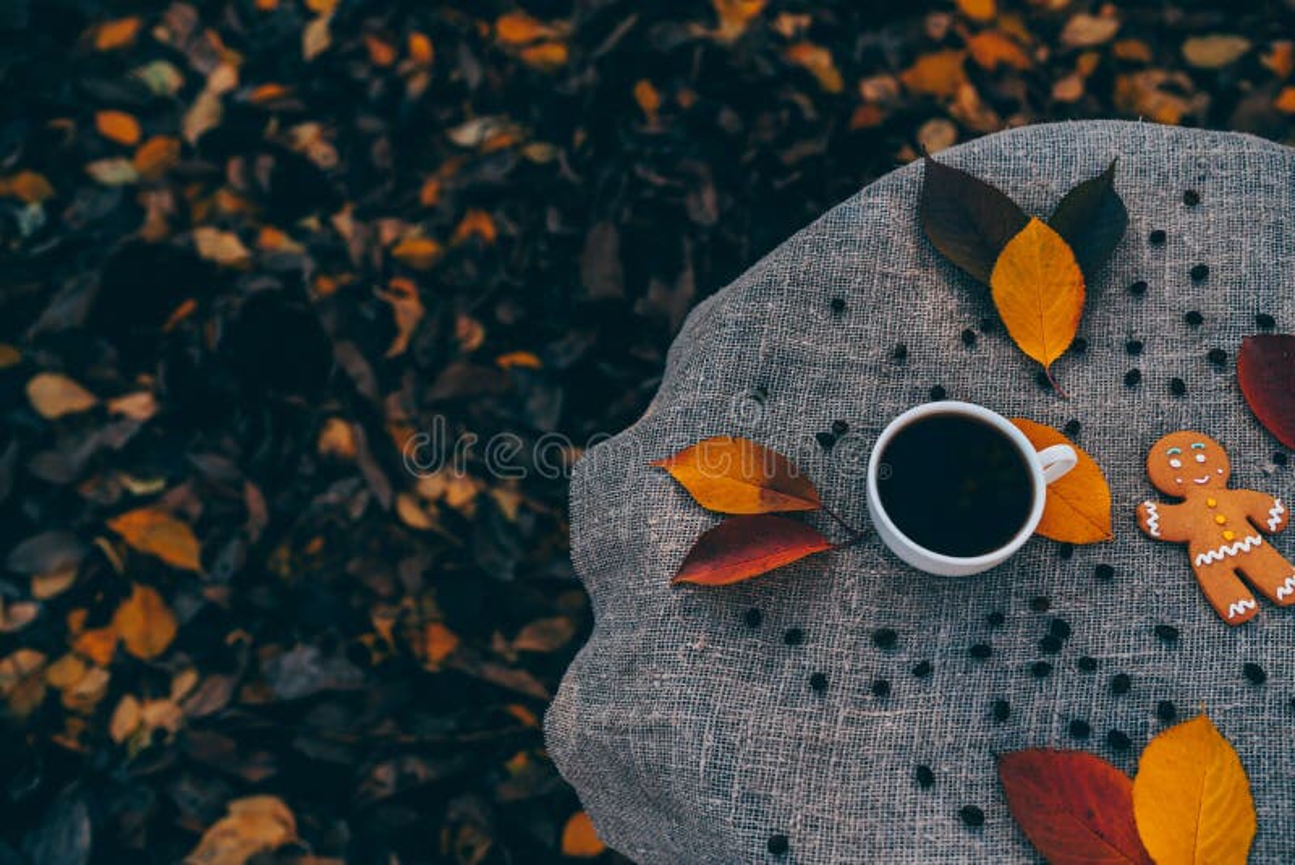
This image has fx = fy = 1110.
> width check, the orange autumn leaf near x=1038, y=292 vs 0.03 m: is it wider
Yes
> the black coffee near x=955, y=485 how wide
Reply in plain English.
Width-wise, the black coffee near x=955, y=485 comes in at 0.076 m.
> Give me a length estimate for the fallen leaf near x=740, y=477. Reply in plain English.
The overall length of the fallen leaf near x=740, y=477 works out to 0.084 m.
